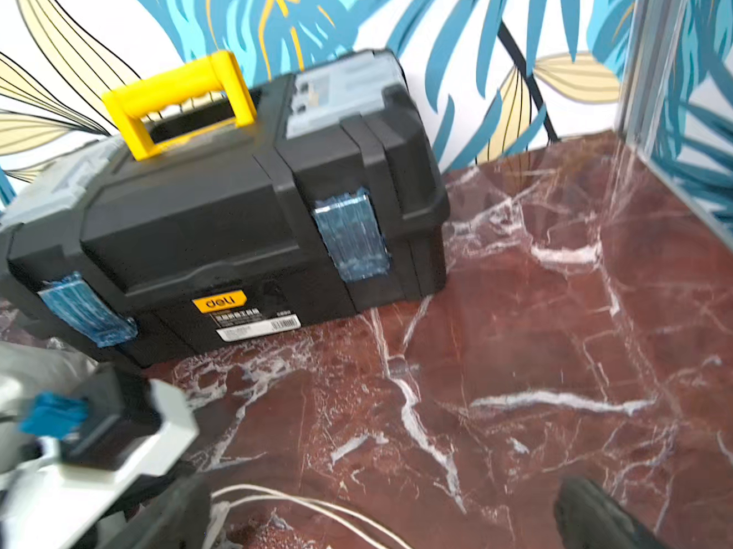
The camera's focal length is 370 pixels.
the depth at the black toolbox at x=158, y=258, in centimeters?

approximately 32.2 cm

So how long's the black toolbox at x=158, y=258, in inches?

approximately 15.4 in

